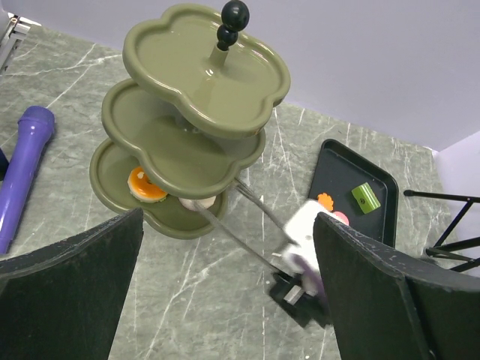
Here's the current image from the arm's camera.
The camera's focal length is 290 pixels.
Imagine arms parked at each side of the frame. Which arm, left or right, would need to stretch more to reach the orange pastry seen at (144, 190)?
Answer: Right
Which side of the orange pastry do I nudge, left or right, so it ends up closer to the middle of the image?
Answer: Left
